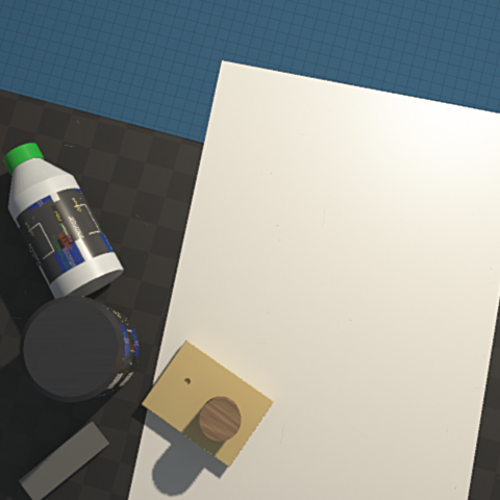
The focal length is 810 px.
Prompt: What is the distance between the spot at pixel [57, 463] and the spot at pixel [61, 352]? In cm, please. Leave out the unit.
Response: 13

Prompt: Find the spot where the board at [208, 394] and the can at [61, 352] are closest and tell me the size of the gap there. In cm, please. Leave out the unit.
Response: 2

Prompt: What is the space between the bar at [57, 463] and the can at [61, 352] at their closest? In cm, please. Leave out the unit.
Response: 2

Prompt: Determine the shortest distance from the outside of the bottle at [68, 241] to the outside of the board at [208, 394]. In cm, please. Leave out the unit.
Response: 8

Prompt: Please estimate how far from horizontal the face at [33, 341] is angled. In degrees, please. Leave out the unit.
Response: 0

